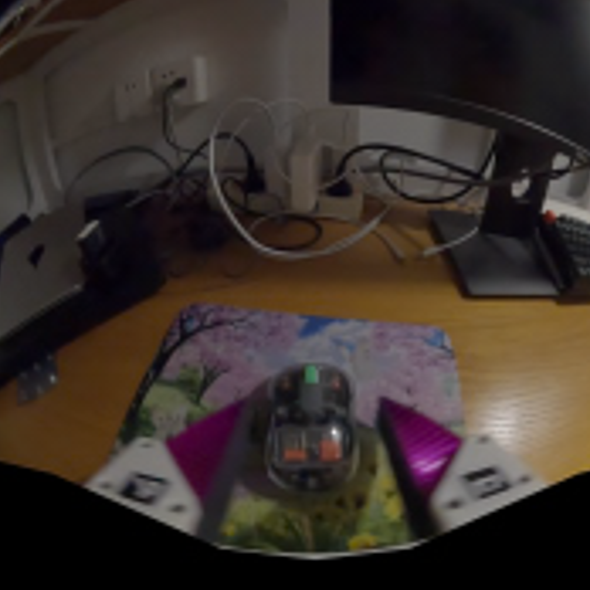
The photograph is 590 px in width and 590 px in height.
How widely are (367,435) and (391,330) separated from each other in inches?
4.16

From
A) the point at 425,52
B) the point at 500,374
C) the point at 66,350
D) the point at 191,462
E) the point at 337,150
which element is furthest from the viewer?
the point at 337,150

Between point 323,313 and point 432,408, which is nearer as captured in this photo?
point 432,408

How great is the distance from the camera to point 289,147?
0.346 meters

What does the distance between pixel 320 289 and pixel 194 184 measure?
0.317 metres

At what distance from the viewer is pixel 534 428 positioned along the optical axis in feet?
0.552

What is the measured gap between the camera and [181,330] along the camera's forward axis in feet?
0.888

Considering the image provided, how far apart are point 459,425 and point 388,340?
0.100 meters

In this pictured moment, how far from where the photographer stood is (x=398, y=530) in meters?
0.134

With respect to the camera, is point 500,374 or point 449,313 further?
point 449,313

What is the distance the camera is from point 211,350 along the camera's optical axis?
0.830ft

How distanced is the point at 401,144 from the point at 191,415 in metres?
0.488

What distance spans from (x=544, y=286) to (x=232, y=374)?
0.380 metres

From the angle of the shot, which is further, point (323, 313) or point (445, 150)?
point (445, 150)

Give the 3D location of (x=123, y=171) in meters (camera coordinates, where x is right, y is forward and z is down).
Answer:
(-0.359, 0.498, -0.252)

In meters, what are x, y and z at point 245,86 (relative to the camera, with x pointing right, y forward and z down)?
(-0.086, 0.387, -0.335)

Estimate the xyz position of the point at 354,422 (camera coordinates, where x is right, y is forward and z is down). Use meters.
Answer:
(0.037, 0.174, 0.081)

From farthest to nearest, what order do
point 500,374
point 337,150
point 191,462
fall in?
point 337,150 > point 500,374 > point 191,462

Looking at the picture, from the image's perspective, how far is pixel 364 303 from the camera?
11.48 inches

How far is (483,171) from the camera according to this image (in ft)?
1.078

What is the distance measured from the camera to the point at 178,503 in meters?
0.067

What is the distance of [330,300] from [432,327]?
10.5cm

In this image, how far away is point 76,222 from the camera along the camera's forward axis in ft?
1.138
